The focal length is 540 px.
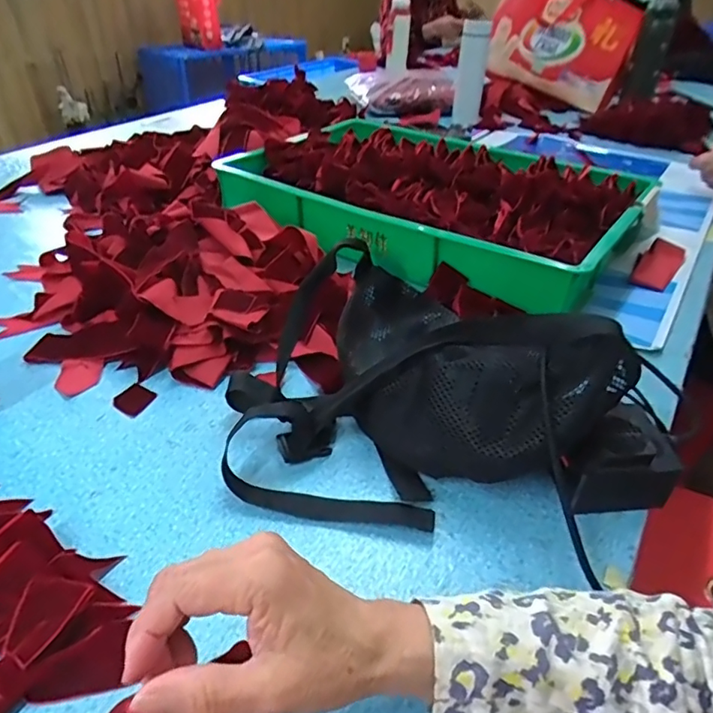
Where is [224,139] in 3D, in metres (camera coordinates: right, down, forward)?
(-0.222, -0.364, 0.906)

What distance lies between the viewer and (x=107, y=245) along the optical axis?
60.5 cm

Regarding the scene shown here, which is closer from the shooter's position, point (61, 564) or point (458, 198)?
point (61, 564)

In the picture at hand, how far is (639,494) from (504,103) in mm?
1507

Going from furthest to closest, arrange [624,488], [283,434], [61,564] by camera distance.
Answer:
1. [283,434]
2. [624,488]
3. [61,564]

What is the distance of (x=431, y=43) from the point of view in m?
2.480

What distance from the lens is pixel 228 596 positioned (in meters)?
0.231

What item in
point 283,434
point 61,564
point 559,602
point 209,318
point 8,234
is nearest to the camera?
point 559,602

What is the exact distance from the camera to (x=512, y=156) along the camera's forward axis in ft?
2.851

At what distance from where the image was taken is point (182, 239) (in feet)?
1.901

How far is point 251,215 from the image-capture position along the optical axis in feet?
2.315

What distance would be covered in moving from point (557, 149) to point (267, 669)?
3.900 feet

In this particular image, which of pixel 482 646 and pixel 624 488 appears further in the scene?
pixel 624 488

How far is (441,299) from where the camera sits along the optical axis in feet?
2.084

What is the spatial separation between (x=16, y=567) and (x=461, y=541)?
0.959 ft

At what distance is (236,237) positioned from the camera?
1.963 feet

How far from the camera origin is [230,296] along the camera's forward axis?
55.0 centimetres

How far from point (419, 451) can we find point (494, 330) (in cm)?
10.8

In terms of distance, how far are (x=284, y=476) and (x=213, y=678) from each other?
21.5cm

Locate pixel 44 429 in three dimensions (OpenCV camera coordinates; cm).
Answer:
(-27.0, 6.3, 46.8)

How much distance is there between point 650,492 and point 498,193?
0.495m

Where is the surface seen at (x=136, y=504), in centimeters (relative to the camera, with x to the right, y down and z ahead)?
(-16.5, 11.2, 40.7)
